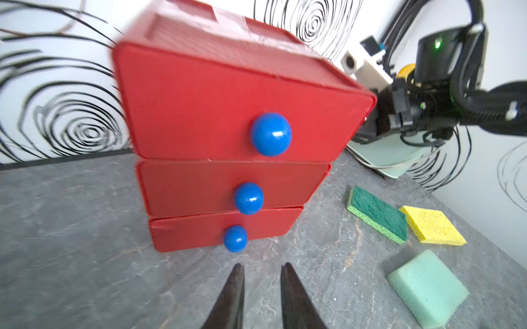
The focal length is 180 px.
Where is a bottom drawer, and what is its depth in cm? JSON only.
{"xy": [187, 232], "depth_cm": 21.4}
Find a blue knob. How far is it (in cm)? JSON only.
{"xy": [271, 128], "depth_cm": 12.5}
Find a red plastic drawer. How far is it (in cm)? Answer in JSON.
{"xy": [184, 187], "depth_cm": 16.4}
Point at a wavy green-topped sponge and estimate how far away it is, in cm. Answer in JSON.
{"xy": [385, 218], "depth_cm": 36.8}
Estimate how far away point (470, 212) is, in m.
0.50
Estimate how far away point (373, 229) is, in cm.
36.7
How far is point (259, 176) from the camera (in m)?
0.18
